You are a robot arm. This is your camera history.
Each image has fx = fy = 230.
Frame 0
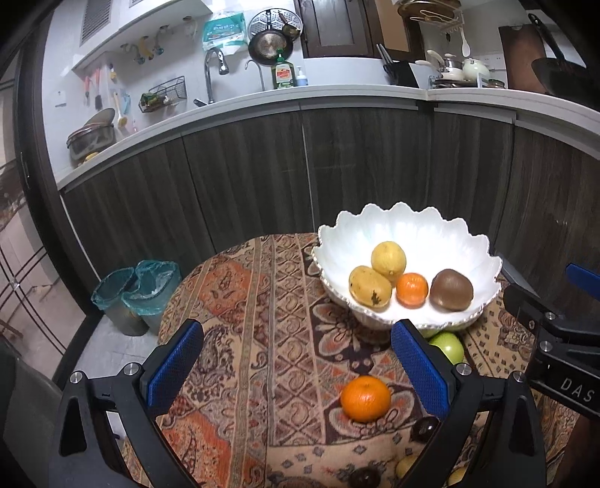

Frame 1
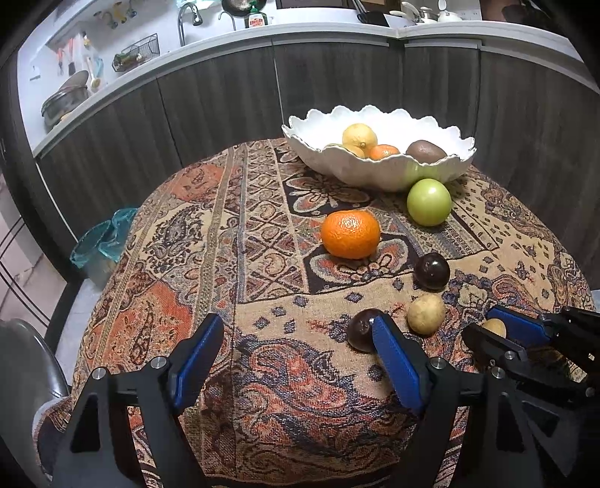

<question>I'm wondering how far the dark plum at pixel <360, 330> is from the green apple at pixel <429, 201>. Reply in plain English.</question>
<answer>roughly 0.143 m</answer>
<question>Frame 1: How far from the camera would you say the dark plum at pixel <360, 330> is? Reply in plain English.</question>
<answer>Roughly 0.123 m.</answer>
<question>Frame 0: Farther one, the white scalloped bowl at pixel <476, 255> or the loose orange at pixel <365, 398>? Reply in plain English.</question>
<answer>The more distant is the white scalloped bowl.</answer>
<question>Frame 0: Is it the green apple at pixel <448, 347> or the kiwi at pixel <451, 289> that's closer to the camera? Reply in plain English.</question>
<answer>The green apple is closest.</answer>
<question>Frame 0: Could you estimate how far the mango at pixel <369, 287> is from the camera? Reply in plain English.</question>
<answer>Its depth is about 0.278 m.</answer>
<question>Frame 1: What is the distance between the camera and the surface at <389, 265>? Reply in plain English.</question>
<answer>It's about 0.180 m away.</answer>
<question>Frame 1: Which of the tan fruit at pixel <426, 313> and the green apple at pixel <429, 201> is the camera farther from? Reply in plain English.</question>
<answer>The green apple lies farther out.</answer>
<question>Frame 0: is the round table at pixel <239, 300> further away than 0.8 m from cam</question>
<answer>no</answer>
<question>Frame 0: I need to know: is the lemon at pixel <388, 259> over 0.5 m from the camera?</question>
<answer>no</answer>
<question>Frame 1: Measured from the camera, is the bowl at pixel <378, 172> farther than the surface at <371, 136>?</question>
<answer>no</answer>
